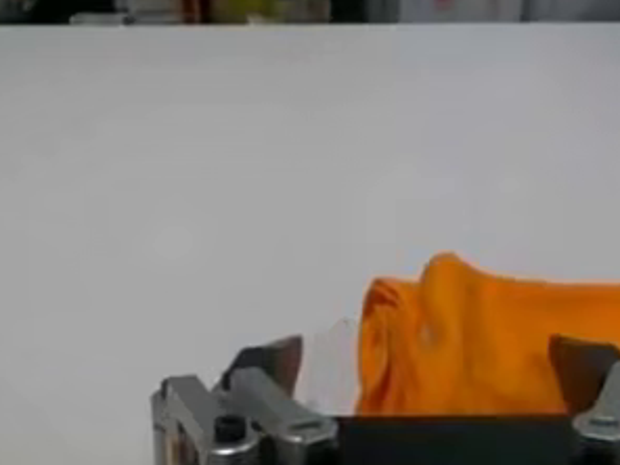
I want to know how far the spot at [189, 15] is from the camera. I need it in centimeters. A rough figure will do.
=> 180 cm.
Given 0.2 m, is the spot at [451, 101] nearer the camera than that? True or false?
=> False.
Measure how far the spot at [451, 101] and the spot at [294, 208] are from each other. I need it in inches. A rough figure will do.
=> 7 in.
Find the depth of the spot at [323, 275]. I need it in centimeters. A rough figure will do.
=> 30 cm.
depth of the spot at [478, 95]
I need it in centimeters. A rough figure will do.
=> 48 cm.
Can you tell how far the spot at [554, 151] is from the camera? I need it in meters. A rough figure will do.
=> 0.40 m.
